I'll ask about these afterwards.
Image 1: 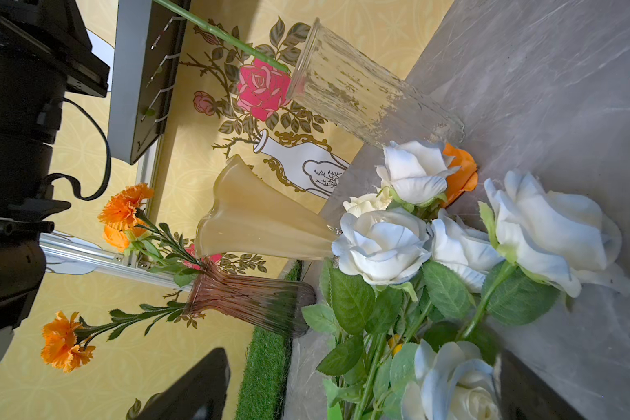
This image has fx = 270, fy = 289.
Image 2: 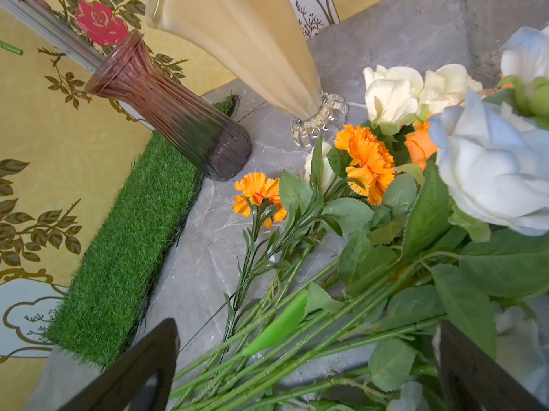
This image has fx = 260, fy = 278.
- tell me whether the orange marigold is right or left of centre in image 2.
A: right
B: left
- A: right
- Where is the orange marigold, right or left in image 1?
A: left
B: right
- A: left
